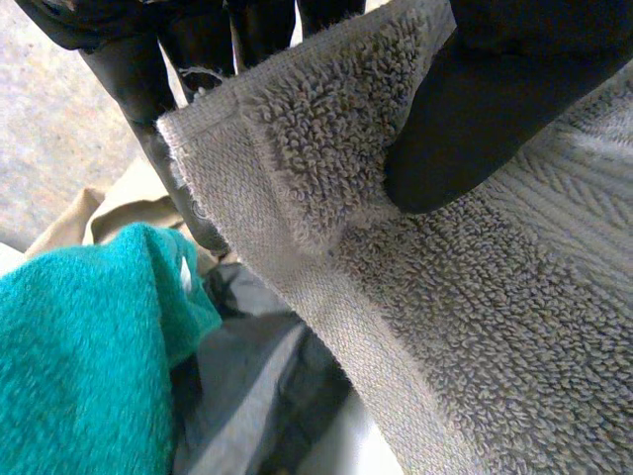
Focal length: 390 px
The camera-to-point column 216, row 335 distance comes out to 7.9 inches.
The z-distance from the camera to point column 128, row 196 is 16.6 inches.
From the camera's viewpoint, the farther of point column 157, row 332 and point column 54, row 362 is point column 157, row 332.
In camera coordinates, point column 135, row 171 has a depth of 17.9 inches.
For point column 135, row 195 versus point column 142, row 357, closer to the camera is point column 142, row 357.
